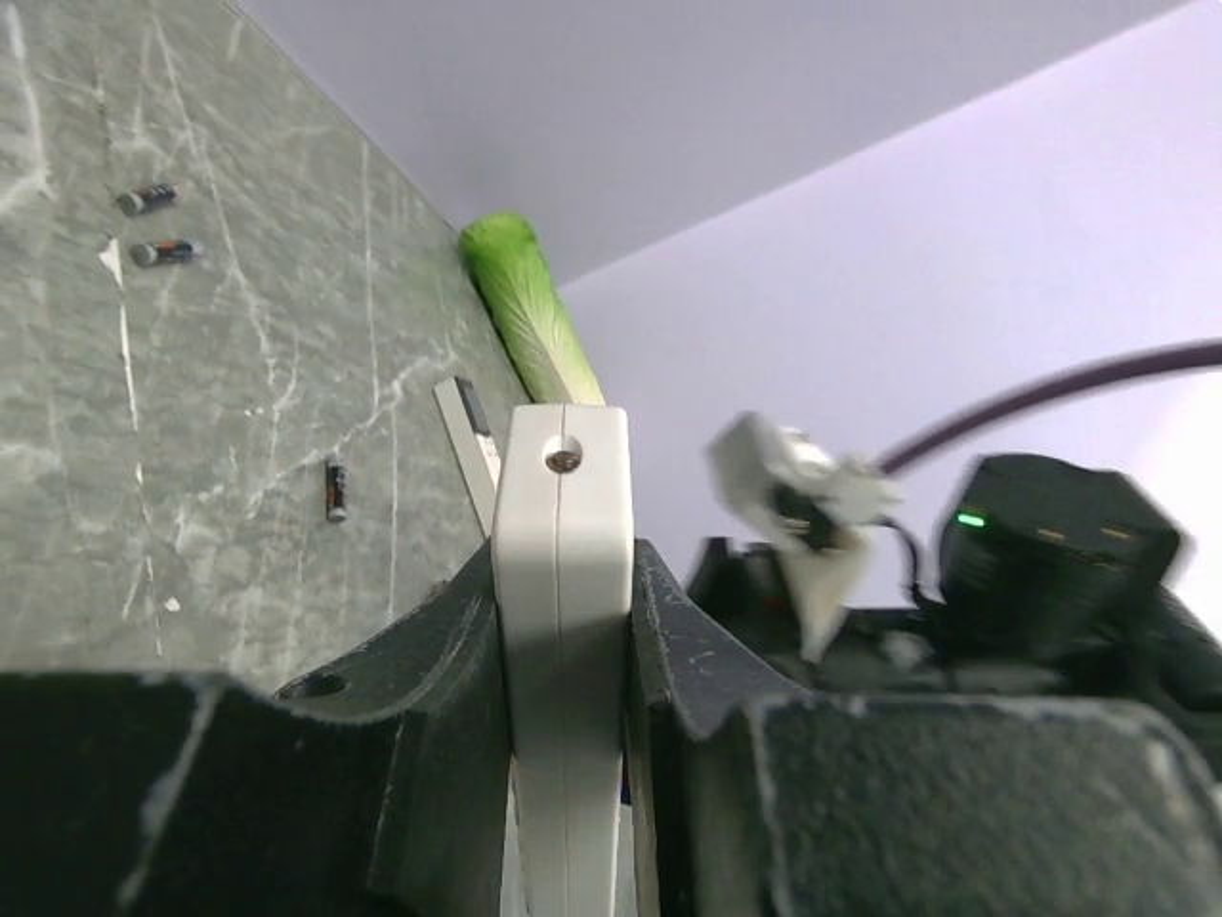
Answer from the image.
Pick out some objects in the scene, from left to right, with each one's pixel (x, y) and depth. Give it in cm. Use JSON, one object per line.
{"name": "black battery", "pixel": [142, 201], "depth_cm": 35.9}
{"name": "black battery", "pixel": [174, 251], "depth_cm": 36.7}
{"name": "black battery", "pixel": [335, 474], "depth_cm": 42.8}

